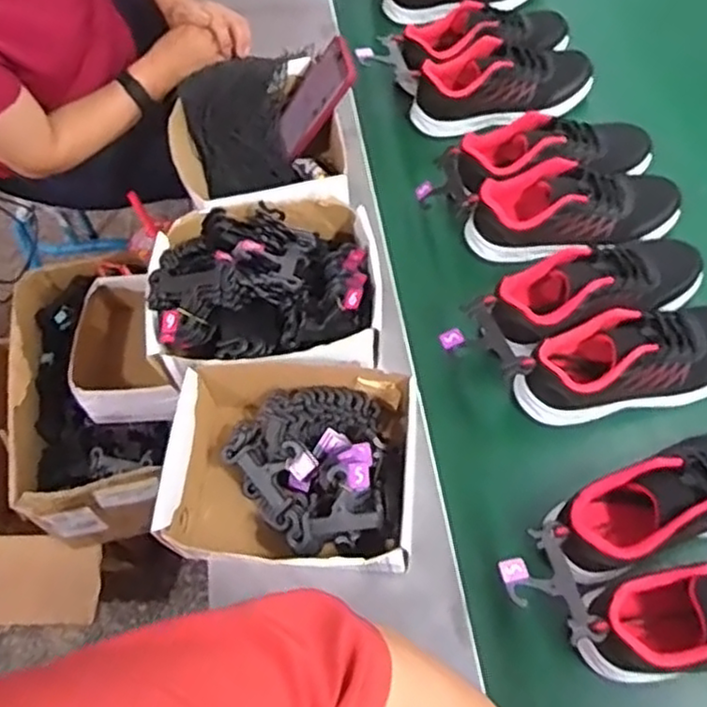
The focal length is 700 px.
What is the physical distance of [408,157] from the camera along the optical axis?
1.008 m

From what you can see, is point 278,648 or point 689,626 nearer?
point 278,648

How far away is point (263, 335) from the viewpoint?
73.0cm

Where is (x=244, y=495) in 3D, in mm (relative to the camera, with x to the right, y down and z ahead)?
(-112, 146, 721)

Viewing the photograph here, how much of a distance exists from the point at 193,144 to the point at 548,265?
0.481 meters

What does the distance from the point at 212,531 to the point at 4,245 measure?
1558mm

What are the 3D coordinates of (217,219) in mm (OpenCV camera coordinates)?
(-155, -151, 797)

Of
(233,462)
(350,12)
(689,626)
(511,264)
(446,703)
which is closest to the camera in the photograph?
(446,703)

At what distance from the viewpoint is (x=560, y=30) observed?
1.027m

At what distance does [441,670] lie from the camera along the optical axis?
0.414 meters

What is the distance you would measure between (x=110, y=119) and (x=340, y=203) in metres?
0.448

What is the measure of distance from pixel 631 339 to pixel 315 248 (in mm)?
351

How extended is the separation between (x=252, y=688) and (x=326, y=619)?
0.059 metres

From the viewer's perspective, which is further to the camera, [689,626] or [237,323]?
[237,323]

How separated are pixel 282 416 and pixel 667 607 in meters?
0.397

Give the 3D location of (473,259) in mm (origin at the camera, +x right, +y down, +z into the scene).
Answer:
(149, -116, 867)

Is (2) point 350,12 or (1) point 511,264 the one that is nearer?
(1) point 511,264

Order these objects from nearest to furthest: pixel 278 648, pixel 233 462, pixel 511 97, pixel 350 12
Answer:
pixel 278 648, pixel 233 462, pixel 511 97, pixel 350 12

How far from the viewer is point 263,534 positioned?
2.296ft

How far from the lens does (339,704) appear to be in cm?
33.2

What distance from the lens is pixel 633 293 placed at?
759 millimetres

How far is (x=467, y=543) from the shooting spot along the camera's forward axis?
0.710m

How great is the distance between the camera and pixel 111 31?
109.2cm
